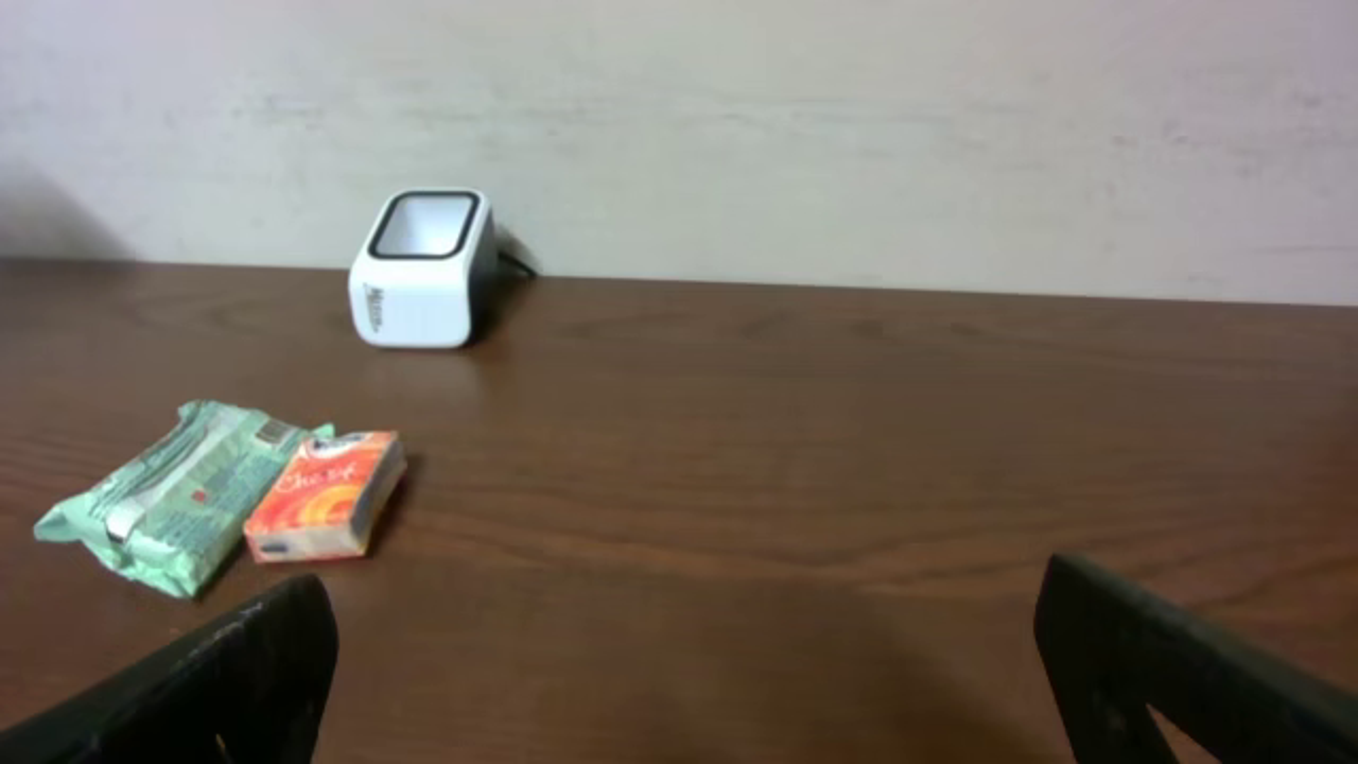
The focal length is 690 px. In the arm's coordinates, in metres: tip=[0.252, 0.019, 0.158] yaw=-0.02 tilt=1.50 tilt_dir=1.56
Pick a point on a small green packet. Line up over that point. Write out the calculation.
Small green packet: pixel (158, 521)
Where the gripper would land: below the picture
Offset right in the picture ≈ -0.236 m
Offset up in the picture ≈ 0.171 m
Picture right, in the arm's axes = (cos(yaw), sin(yaw)) = (cos(-0.02), sin(-0.02)) = (1.000, -0.020)
Picture up, in the arm's axes = (-sin(yaw), cos(yaw)) = (0.020, 1.000)
Move = offset right * picture right + offset up * picture up = -0.236 * (1.000, -0.020) + 0.171 * (0.020, 1.000) = (-0.233, 0.176) m
Target = tip + move = (0.252, 0.019) + (-0.233, 0.176) = (0.019, 0.195) m
Length of the move = sqrt((-0.233)^2 + 0.176^2) = 0.292 m
Lined up to begin with (within 0.02 m)? 0.292 >= 0.02, so no
